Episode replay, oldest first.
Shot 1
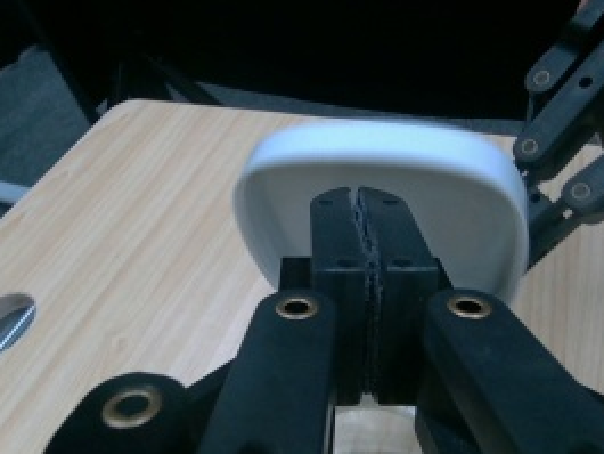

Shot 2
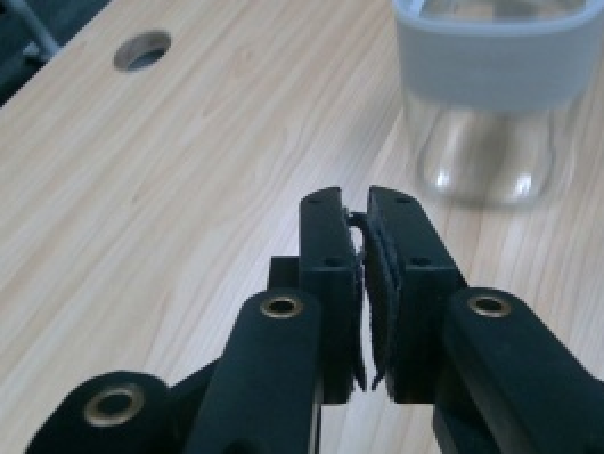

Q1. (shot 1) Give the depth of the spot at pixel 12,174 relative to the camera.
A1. Close to 1625 mm.

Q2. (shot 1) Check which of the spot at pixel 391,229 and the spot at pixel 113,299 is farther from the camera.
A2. The spot at pixel 113,299 is further.

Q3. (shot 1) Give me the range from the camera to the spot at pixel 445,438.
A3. 74 mm.

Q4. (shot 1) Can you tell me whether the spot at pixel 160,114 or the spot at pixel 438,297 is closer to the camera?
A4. Looks like the spot at pixel 438,297.

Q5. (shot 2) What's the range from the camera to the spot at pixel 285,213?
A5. It's 272 mm away.

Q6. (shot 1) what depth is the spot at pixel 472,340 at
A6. The spot at pixel 472,340 sits about 67 mm away.

